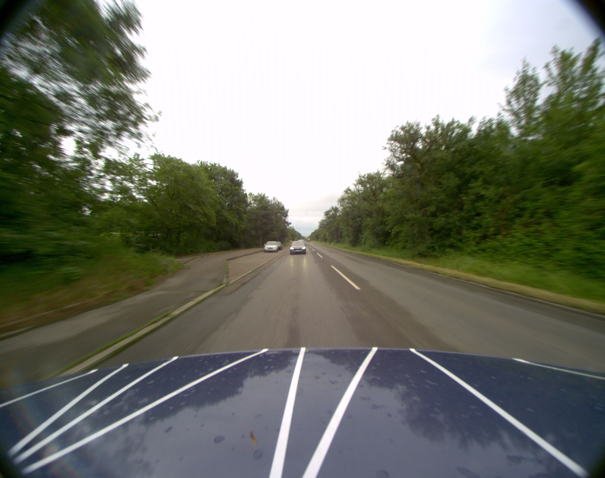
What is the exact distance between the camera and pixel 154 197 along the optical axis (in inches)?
817

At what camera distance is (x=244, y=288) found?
26.0 ft

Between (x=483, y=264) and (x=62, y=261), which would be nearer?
(x=62, y=261)

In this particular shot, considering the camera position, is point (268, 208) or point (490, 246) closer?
point (490, 246)

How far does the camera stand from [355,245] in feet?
118

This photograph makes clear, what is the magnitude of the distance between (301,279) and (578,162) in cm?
1323

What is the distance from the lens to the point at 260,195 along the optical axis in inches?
1911

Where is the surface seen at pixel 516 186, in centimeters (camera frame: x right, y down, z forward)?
(1027, -264, 1025)

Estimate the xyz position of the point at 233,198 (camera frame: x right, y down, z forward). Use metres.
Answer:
(-12.26, -7.51, 37.37)

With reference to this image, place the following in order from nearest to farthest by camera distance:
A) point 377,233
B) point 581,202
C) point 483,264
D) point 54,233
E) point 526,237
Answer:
1. point 54,233
2. point 581,202
3. point 526,237
4. point 483,264
5. point 377,233

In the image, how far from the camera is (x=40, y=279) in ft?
15.2

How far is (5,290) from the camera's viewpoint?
4.30 meters

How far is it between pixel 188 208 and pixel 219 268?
18.3 meters

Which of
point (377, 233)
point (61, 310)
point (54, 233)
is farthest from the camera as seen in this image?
point (377, 233)

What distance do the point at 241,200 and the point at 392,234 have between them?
28429 mm

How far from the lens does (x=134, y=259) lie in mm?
6827

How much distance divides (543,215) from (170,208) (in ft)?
94.2

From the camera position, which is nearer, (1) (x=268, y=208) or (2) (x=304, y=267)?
(2) (x=304, y=267)

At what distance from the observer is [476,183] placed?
13215mm

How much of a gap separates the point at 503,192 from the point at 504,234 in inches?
83.4

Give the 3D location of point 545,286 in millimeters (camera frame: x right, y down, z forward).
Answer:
(8098, 1507, 7123)

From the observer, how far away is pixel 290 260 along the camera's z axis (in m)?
17.1

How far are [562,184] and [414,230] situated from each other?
7.36 metres
